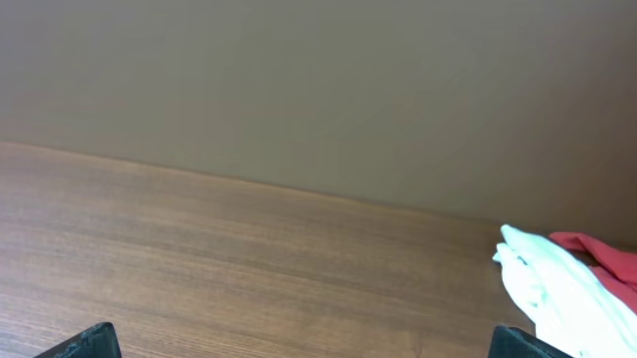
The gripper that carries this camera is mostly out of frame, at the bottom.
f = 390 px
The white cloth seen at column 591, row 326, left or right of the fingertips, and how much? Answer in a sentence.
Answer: That's 26.3 centimeters to the right.
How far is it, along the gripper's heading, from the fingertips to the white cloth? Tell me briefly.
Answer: 21.2 centimeters forward.
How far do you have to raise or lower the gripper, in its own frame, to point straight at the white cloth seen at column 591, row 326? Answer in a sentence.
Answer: Move the gripper 18.7 centimeters down.
